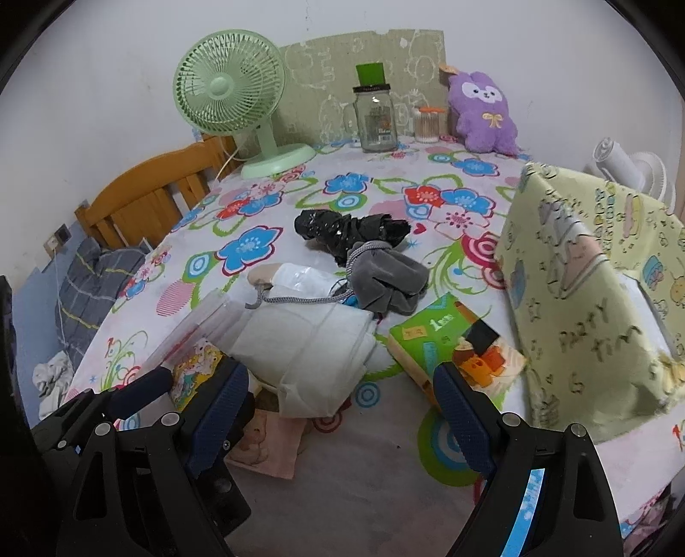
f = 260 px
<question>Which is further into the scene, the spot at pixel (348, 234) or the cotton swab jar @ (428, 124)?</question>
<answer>cotton swab jar @ (428, 124)</answer>
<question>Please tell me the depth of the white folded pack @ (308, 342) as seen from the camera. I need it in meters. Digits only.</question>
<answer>0.155</answer>
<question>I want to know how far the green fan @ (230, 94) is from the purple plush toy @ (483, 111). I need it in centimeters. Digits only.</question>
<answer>46.6</answer>
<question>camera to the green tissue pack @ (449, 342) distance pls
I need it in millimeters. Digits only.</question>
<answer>136</answer>
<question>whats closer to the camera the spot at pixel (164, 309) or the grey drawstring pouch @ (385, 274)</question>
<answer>grey drawstring pouch @ (385, 274)</answer>
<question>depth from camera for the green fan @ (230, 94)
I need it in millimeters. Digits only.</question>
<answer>318</answer>
